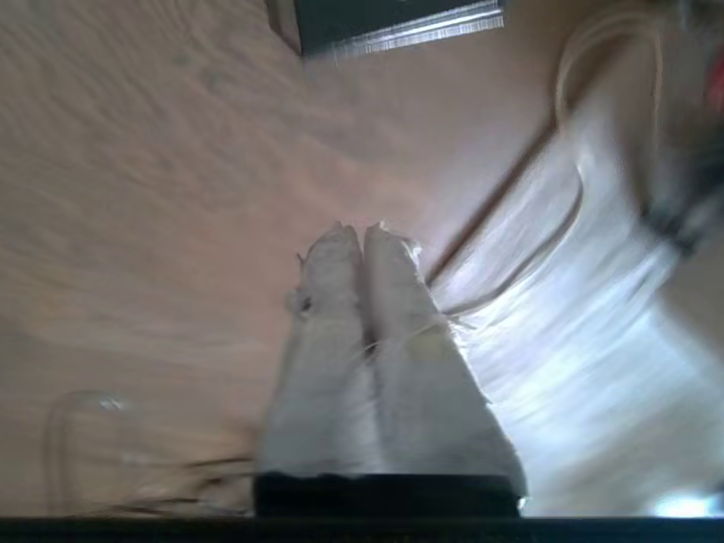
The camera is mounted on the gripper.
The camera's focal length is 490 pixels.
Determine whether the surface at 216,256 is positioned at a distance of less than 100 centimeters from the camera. Yes
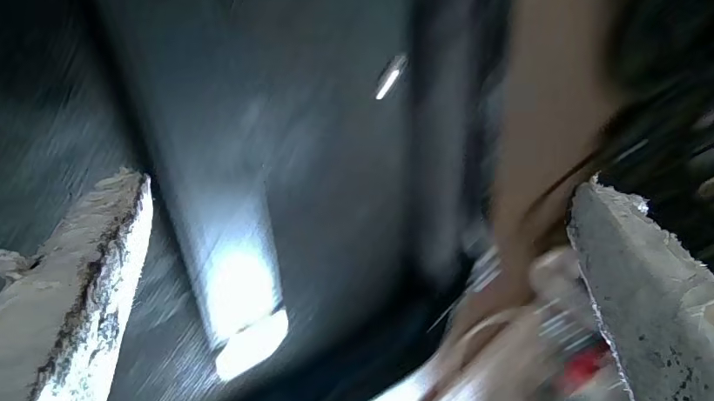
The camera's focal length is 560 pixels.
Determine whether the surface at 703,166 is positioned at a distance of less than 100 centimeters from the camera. Yes
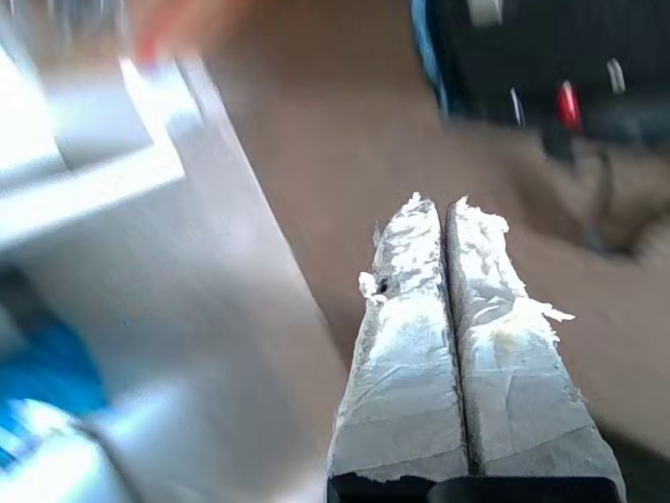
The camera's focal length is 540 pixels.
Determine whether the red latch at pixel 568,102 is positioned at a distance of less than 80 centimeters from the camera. Yes
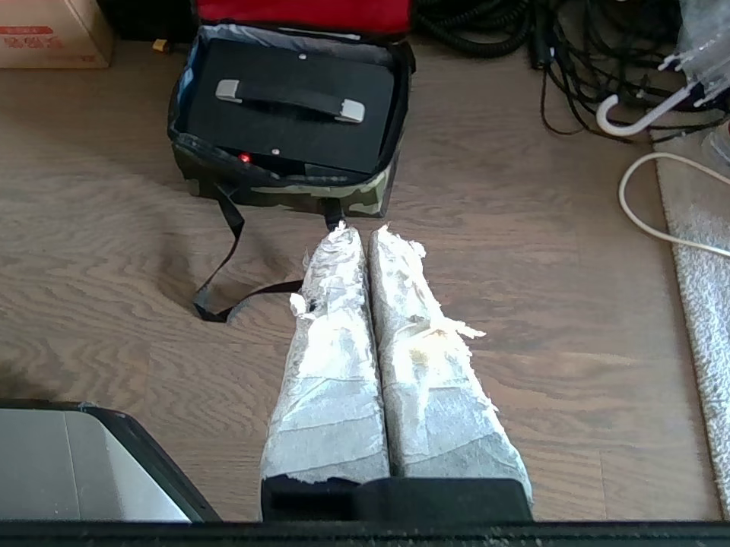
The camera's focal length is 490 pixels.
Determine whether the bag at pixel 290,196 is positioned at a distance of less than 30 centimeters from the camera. No
